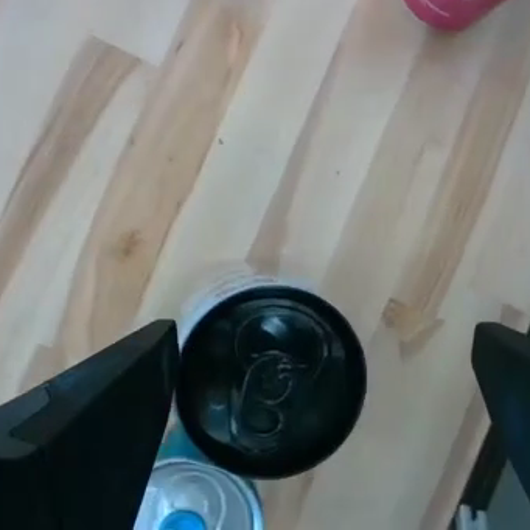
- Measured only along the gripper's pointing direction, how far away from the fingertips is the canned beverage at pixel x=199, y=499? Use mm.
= 27
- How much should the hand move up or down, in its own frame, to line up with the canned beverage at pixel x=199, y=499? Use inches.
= 2.9 down
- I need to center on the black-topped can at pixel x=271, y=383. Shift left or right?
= left
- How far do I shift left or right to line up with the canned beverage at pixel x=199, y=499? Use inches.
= 1.4 left
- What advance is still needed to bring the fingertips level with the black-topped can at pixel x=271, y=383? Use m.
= 0.021
